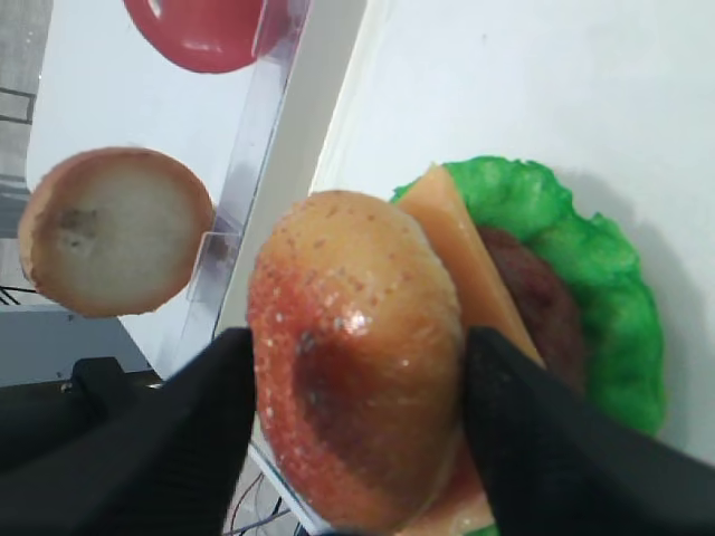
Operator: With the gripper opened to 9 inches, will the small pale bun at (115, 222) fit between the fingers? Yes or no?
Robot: Yes
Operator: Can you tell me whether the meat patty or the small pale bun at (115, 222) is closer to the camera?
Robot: meat patty
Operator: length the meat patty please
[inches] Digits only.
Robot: 1.7
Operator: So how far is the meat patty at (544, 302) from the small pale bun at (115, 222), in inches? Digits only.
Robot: 9.0
